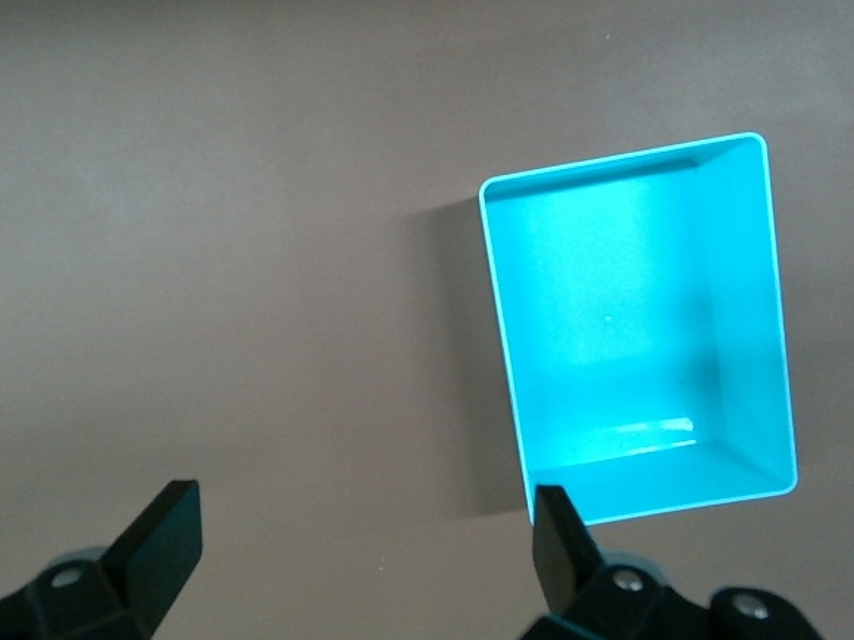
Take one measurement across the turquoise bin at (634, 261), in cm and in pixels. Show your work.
Real span ≈ 25.0 cm
Edges: (504, 354), (780, 311)
Span in the image = √((780 - 504)² + (354 - 311)²) = 279 px
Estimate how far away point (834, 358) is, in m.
0.581
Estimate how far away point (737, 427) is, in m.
0.582
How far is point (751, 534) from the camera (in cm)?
60.8
